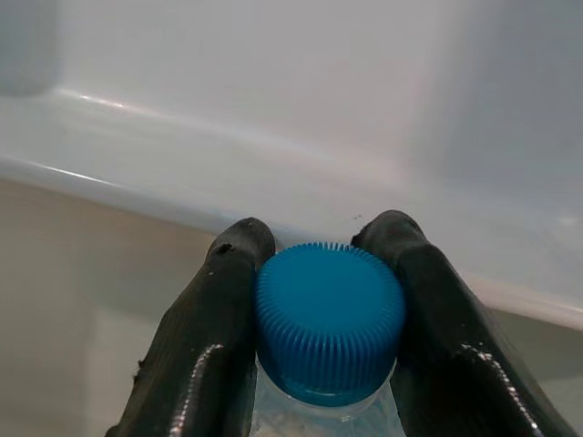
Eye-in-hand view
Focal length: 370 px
Q1. Determine whether the blue cap located at (331, 320) is positioned at a distance of less than 1.3 in from the camera. Reply YES or NO.
A1. NO.

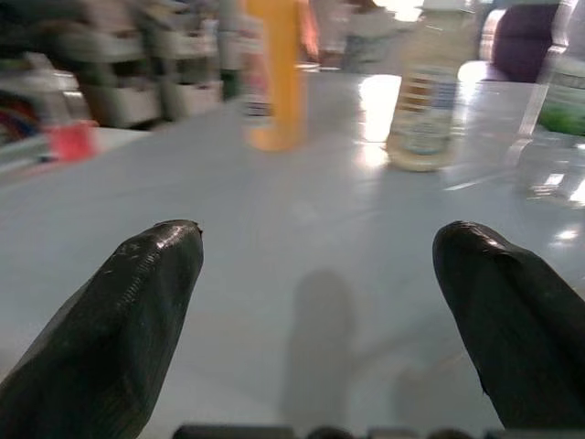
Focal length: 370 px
Q2. Determine whether the spot at (345, 392) is positioned at a distance of less than 10 in from the camera. Reply YES or NO.
A2. YES.

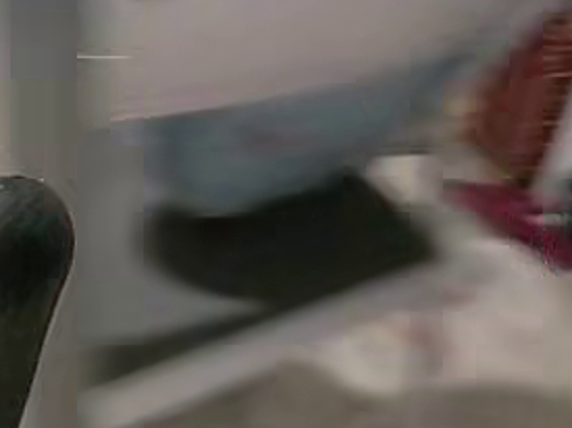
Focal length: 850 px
Q3. Determine whether the spot at (98, 362) is positioned at a distance of less than 50 in from the camera. Reply YES or NO.
A3. YES.

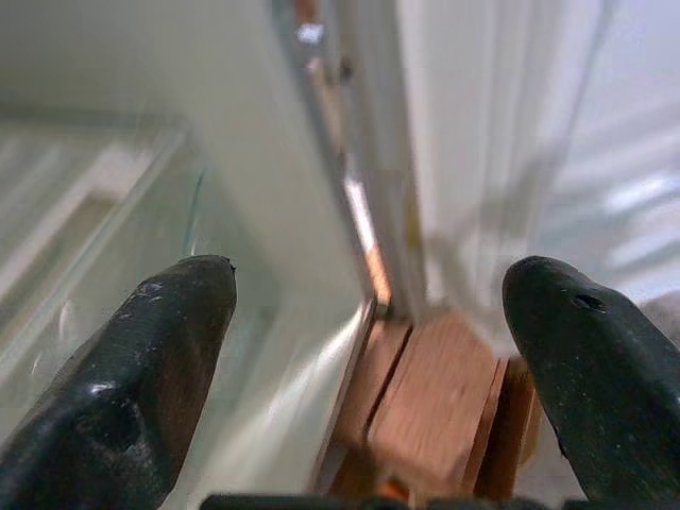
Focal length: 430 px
Q4. Determine whether the spot at (20, 281) is positioned at a distance of less than 10 in from the camera. Reply YES or NO.
A4. YES.

